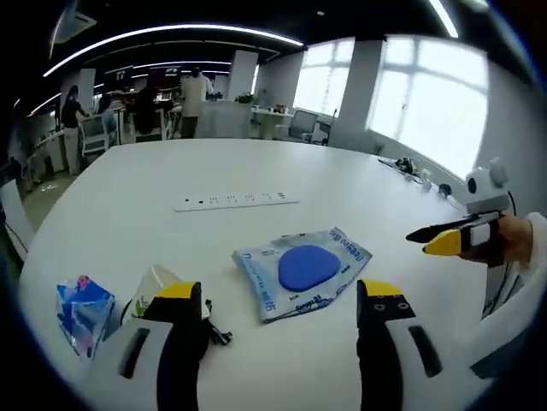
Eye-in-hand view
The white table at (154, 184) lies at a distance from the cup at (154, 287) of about 375 mm.
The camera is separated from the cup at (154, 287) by 110 mm.
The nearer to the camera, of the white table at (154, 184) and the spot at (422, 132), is the white table at (154, 184).
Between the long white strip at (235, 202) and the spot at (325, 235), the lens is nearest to the spot at (325, 235).
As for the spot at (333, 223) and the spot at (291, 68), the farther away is the spot at (291, 68).
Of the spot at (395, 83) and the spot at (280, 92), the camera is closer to the spot at (395, 83).
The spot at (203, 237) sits 284 mm from the camera.
